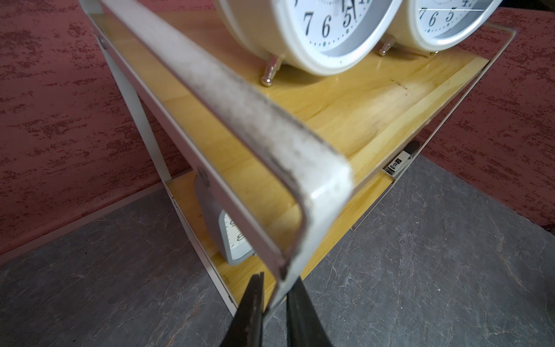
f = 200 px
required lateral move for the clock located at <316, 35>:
right
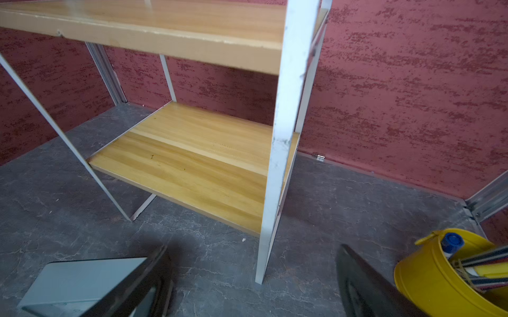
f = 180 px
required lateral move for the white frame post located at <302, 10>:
right
